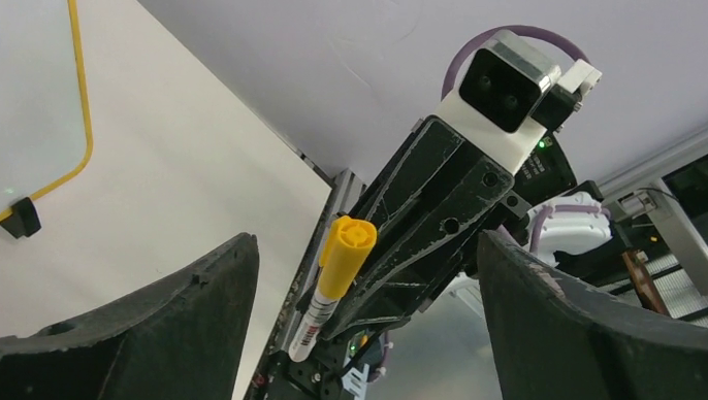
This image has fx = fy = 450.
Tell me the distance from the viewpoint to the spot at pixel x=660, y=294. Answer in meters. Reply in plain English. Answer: Seen from the camera, the spot at pixel x=660, y=294 lies at a depth of 3.777 m.
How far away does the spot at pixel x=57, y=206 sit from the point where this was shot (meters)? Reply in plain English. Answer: The z-distance from the camera to the spot at pixel x=57, y=206 is 0.393 m.
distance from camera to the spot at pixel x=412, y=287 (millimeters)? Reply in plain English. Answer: Along the camera's viewing axis, the spot at pixel x=412, y=287 is 242 mm out.
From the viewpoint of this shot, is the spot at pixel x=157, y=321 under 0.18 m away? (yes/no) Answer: yes
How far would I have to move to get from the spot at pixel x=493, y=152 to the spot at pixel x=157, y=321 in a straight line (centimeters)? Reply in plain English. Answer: Between the spot at pixel x=493, y=152 and the spot at pixel x=157, y=321, the distance is 20.5 cm.
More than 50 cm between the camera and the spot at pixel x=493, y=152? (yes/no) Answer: no
